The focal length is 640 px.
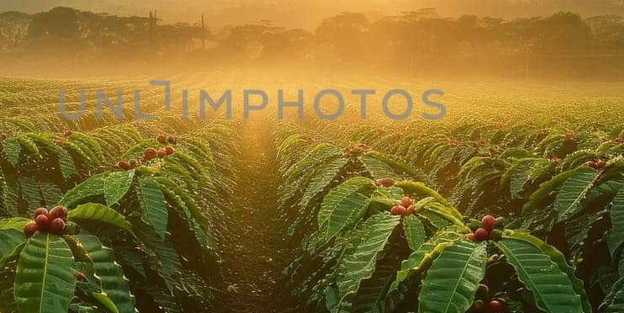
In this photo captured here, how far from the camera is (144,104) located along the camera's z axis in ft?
94.6

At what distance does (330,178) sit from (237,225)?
5362mm

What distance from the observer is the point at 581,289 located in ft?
8.31

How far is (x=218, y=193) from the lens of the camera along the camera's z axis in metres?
9.06

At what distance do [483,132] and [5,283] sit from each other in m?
11.0

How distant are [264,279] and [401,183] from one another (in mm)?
4589

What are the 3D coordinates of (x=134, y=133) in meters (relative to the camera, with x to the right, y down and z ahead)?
(-2.89, -0.38, 10.14)

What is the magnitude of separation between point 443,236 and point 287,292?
4.73 m

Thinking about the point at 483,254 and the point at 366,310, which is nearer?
the point at 483,254

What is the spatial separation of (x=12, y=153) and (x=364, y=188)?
9.81ft

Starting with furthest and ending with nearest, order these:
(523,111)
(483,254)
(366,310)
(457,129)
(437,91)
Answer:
(437,91)
(523,111)
(457,129)
(366,310)
(483,254)

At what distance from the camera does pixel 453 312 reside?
2.29 meters

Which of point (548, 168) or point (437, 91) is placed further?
point (437, 91)

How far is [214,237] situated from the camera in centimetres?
683

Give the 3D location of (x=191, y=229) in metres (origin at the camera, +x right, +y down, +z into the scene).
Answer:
(-0.87, 0.51, 4.52)

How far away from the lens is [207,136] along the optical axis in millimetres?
11388

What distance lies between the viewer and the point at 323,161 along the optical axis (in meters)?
6.70

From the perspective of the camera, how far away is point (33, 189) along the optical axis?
16.8ft

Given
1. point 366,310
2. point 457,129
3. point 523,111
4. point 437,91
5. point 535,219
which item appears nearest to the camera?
point 366,310

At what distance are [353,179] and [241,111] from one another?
35442mm

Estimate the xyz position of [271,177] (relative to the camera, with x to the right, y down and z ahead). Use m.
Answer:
(-1.00, 0.47, 15.28)

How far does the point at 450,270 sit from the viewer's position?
2.42 m

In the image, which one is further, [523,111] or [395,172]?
[523,111]
